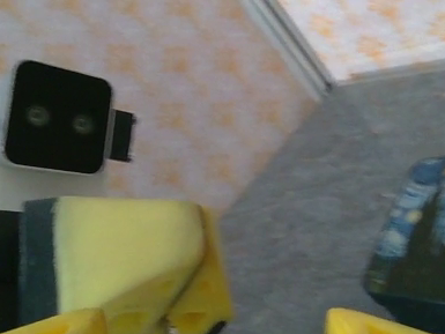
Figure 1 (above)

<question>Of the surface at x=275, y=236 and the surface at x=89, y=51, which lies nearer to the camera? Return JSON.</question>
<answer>{"value": "surface at x=275, y=236"}</answer>
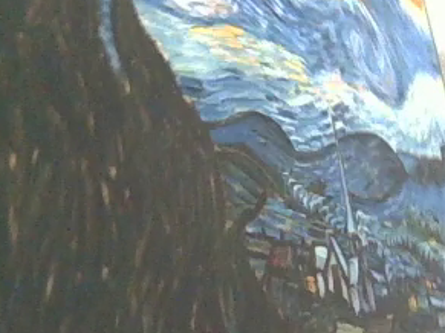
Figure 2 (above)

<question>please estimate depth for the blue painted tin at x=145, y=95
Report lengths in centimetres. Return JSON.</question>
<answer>{"value_cm": 7.1}</answer>
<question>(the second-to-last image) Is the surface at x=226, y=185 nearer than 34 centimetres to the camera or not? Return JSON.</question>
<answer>{"value": false}</answer>
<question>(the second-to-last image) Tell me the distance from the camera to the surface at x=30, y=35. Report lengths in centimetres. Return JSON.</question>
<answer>{"value_cm": 65.9}</answer>
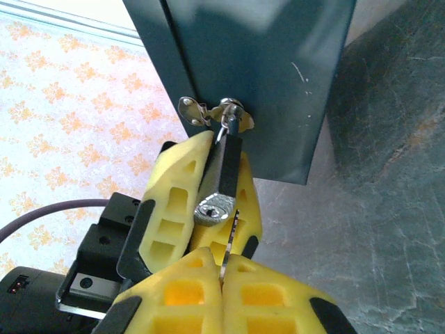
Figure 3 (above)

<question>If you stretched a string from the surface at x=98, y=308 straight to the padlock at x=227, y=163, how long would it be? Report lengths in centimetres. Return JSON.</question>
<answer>{"value_cm": 10.1}</answer>
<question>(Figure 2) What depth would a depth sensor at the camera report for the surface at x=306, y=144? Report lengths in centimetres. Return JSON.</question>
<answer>{"value_cm": 9.8}</answer>
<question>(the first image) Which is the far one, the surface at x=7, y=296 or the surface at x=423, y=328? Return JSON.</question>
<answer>{"value": "surface at x=423, y=328"}</answer>
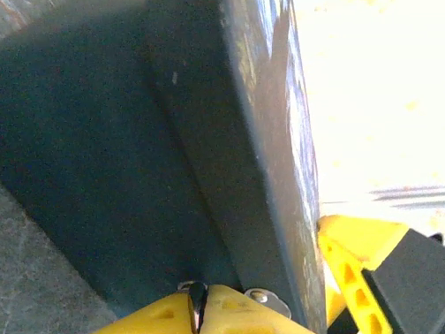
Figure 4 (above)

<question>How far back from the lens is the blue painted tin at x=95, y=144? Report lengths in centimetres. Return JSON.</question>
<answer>{"value_cm": 7.5}</answer>
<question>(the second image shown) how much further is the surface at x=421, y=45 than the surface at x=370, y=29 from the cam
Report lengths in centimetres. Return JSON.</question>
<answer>{"value_cm": 2.8}</answer>
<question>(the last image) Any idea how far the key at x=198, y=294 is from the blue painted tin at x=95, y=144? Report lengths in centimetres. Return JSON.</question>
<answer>{"value_cm": 4.4}</answer>
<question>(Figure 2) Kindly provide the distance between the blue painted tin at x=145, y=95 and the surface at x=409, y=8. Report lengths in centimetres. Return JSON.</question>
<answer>{"value_cm": 11.7}</answer>
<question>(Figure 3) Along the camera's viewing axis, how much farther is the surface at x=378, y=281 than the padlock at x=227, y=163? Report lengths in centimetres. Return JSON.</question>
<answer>{"value_cm": 3.0}</answer>
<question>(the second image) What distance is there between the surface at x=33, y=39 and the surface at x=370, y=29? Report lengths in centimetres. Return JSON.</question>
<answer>{"value_cm": 9.5}</answer>
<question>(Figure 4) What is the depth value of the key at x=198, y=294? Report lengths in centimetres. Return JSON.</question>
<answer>{"value_cm": 8.6}</answer>
